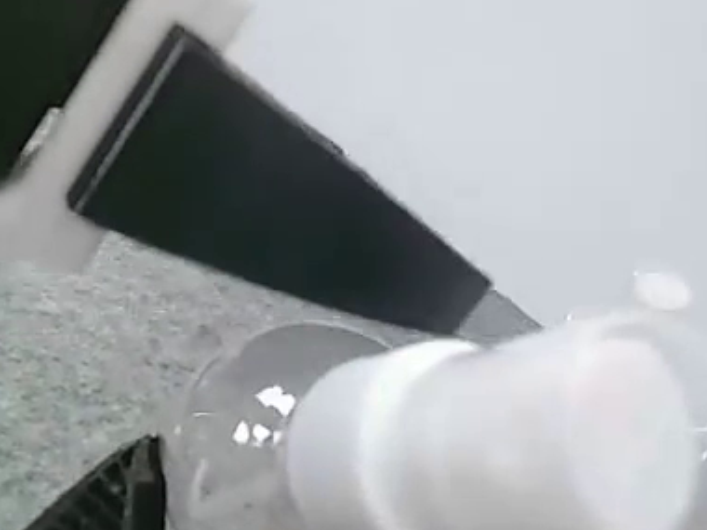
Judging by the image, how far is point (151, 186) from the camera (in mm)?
103

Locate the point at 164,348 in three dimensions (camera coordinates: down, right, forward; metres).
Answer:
(0.042, -0.095, 0.417)

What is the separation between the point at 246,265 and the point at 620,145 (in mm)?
448

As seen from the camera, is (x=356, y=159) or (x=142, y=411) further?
(x=356, y=159)

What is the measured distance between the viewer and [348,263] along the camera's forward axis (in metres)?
0.13

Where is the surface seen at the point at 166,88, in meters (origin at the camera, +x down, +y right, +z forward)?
(-0.021, -0.022, 0.099)

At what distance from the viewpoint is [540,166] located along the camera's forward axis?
1.838 feet

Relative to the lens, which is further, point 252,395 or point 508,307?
point 508,307

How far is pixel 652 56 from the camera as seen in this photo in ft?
1.66

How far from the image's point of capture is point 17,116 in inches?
3.87

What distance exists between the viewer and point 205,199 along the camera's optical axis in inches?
4.27

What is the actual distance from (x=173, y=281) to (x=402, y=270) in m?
0.36

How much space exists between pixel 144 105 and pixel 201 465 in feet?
0.16

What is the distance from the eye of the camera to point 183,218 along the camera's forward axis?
108mm

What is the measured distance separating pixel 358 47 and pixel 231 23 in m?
0.58

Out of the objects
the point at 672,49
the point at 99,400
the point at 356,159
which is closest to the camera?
the point at 99,400

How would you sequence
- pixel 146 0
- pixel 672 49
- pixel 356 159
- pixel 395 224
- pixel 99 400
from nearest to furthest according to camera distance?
pixel 146 0 < pixel 395 224 < pixel 99 400 < pixel 672 49 < pixel 356 159

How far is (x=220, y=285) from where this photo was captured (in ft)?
1.61

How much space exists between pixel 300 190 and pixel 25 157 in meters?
0.04

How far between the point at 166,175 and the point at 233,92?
0.01 metres

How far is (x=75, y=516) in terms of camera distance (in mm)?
103

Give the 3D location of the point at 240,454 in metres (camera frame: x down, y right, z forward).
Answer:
(0.026, -0.015, 0.114)

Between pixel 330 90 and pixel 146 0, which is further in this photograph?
pixel 330 90
